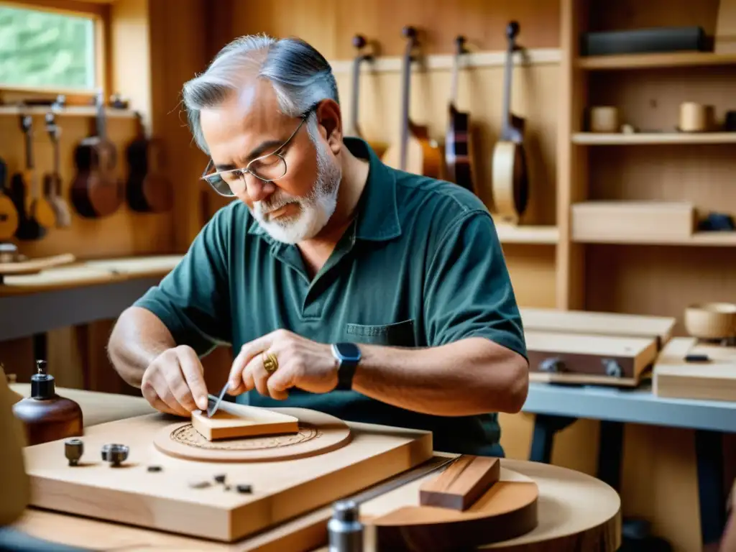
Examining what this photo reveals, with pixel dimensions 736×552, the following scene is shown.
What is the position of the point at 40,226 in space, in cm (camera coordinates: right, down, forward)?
(-134, -20, 404)

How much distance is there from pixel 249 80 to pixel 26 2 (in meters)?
2.77

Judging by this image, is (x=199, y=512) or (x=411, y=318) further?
(x=411, y=318)

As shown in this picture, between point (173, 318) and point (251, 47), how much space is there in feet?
2.04

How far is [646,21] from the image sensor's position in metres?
3.82

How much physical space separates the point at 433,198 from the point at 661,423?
46.6 inches

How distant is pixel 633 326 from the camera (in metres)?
3.32

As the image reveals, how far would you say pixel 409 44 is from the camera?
4125 mm

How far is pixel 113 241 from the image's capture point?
456 cm

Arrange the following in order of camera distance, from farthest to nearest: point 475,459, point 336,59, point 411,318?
point 336,59, point 411,318, point 475,459

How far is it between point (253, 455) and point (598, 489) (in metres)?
0.52

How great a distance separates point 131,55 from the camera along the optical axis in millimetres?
4617

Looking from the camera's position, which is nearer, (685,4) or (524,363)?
(524,363)

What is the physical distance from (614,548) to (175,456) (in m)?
0.62

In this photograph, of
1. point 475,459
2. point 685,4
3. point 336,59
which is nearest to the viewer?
point 475,459

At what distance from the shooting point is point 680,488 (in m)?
3.70

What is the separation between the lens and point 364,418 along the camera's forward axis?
1.91 metres

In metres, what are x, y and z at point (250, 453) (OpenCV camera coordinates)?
(-0.16, 0.25, 1.38)

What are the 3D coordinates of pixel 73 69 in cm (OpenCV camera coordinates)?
(-134, -94, 452)

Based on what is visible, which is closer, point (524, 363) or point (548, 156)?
point (524, 363)

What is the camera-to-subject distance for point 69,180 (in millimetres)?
4309

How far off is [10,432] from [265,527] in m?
0.34

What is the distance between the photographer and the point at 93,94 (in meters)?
4.57
